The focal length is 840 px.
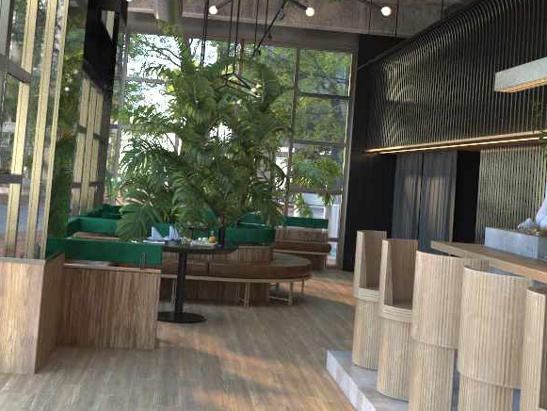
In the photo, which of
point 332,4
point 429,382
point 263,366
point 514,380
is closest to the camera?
point 514,380

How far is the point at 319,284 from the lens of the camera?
1214 cm

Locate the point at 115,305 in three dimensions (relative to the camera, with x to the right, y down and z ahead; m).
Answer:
(-1.28, 0.81, 6.88)

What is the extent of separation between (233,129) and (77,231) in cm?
233

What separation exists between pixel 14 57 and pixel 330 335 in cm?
409

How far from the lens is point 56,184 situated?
238 inches

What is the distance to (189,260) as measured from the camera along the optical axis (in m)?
9.46

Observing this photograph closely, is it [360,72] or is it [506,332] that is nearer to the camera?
[506,332]

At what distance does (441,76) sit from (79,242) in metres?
5.32

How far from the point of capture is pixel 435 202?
461 inches

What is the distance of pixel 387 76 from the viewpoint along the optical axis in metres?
13.0

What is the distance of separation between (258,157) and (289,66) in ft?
13.2

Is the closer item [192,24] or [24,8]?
[24,8]

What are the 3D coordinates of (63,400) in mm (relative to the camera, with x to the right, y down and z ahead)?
(-1294, 1193, 5281)

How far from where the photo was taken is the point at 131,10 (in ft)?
43.5

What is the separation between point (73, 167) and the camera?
9.72 meters

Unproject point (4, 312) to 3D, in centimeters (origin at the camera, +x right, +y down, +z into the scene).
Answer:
(-184, 73, 580)

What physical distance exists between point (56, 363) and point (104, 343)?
711 mm

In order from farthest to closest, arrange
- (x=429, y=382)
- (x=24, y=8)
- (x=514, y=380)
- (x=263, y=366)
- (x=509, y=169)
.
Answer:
(x=509, y=169)
(x=263, y=366)
(x=24, y=8)
(x=429, y=382)
(x=514, y=380)

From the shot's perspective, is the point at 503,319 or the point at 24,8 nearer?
the point at 503,319

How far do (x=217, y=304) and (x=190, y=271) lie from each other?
0.55 meters

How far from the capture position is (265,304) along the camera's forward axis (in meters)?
9.79

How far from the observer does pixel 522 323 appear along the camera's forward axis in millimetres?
3689
